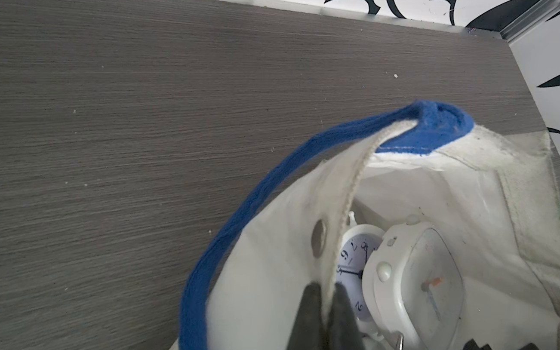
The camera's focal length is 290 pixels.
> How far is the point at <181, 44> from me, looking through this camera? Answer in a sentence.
Its depth is about 37 cm.
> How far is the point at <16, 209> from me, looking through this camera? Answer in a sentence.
Its depth is about 29 cm.
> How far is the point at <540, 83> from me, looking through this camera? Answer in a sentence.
Its depth is about 60 cm.
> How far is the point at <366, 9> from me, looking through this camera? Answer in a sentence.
Its depth is about 51 cm.
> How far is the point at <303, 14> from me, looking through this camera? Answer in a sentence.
Its depth is about 44 cm.
